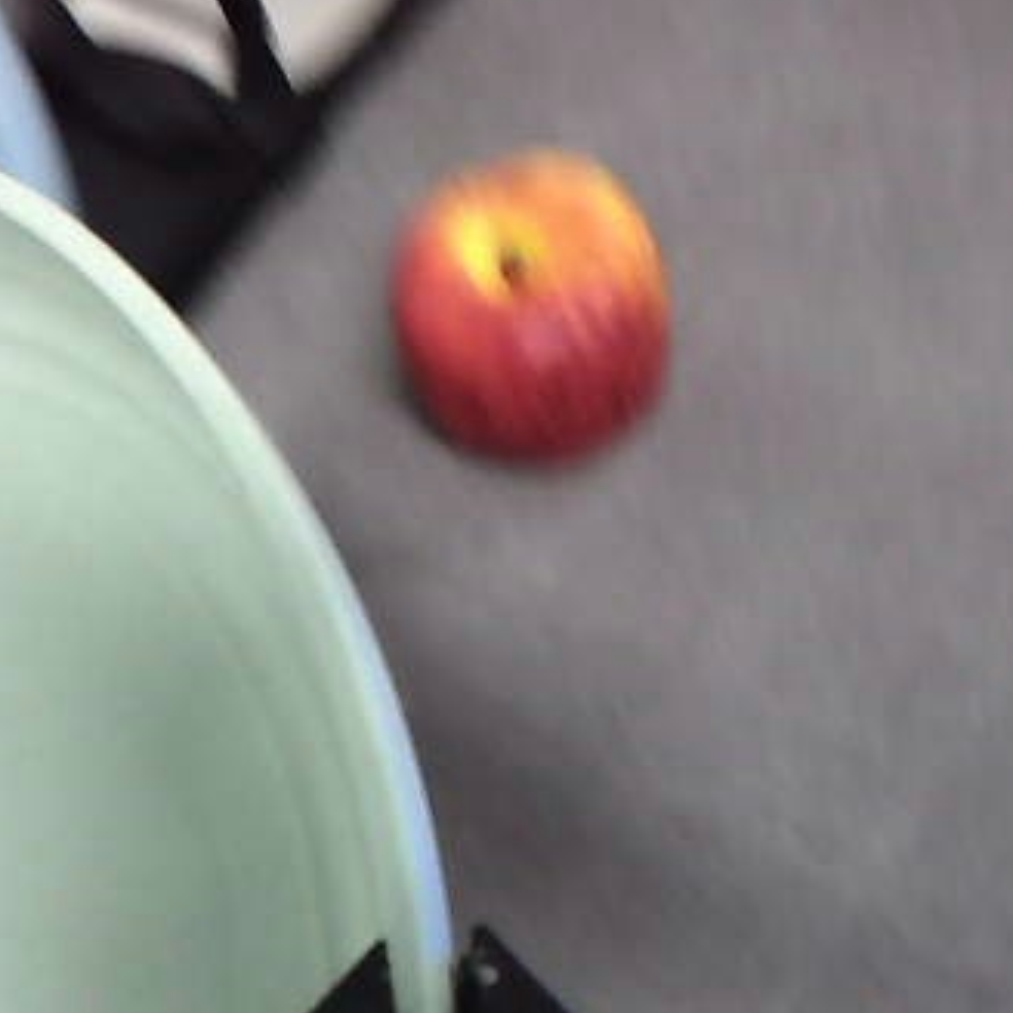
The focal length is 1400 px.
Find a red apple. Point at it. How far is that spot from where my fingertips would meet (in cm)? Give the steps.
Where the fingertips would meet: at (436, 977), depth ≈ 13.3 cm
Red apple: at (532, 276), depth ≈ 34.2 cm
Ahead = object depth - fingertip depth = 34.2 - 13.3 = 20.9 cm
Right of the fingertips ≈ 2.3 cm
Down from the fingertips ≈ -12.9 cm
Straight-line distance = sqrt(ahead^2 + right^2 + down^2) = sqrt(20.9^2 + 2.3^2 + (-12.9)^2) = 24.7 cm
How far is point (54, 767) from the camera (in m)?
0.168
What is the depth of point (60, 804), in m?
0.168
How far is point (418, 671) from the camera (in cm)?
37.9
